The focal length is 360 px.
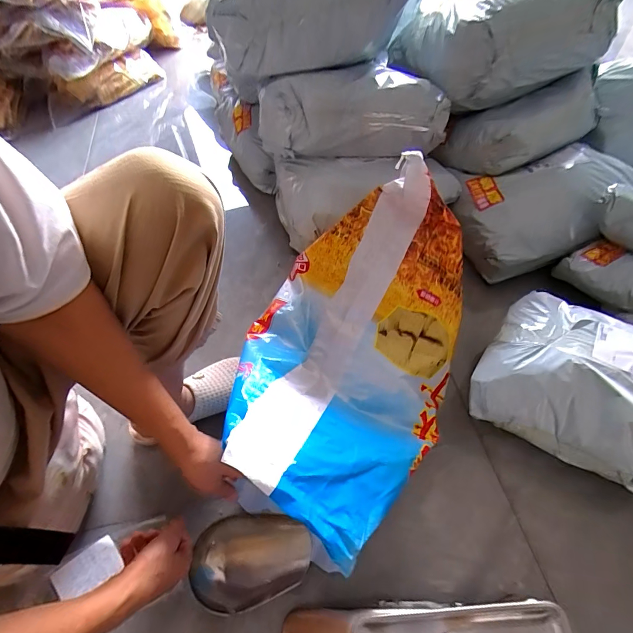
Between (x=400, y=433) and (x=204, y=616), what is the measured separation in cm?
37.5

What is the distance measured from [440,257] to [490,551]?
44.3 centimetres

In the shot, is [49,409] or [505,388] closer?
[49,409]

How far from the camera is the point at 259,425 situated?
439mm

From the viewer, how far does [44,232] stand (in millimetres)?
280

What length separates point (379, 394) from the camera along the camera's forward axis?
56.8 centimetres

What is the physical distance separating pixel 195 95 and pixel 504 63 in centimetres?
148.9

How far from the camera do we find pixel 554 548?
0.530 meters

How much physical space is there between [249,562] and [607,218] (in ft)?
2.702

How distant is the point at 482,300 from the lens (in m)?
0.833

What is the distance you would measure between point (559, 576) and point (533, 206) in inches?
25.08

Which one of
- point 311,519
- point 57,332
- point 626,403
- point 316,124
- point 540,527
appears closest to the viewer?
point 57,332

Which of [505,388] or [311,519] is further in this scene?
[505,388]

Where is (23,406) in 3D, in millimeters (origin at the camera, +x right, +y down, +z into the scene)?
(-292, 89, 361)

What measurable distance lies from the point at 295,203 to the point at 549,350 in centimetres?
55.6

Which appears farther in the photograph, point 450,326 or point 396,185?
point 450,326

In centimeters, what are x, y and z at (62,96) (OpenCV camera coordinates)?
(-89.6, -77.6, 128.0)

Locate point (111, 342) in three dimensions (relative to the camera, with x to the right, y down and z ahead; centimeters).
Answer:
(-19.9, 2.5, 35.1)

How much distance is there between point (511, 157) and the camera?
732 mm

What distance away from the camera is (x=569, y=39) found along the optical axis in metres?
0.659

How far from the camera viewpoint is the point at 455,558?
531mm

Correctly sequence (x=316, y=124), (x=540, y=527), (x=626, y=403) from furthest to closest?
(x=316, y=124) → (x=540, y=527) → (x=626, y=403)

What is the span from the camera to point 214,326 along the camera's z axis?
52.4 cm
